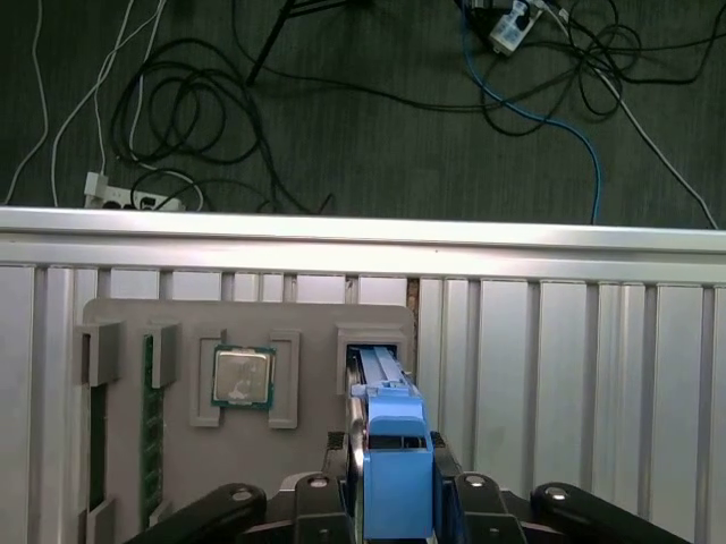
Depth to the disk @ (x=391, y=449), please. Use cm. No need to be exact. 13cm
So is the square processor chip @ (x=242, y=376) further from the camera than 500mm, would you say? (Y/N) N
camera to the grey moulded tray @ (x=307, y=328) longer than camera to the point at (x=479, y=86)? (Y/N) N
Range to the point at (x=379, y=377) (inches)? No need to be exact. 7in
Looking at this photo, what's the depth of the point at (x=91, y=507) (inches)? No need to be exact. 10in
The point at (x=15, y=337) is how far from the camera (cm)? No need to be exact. 29cm
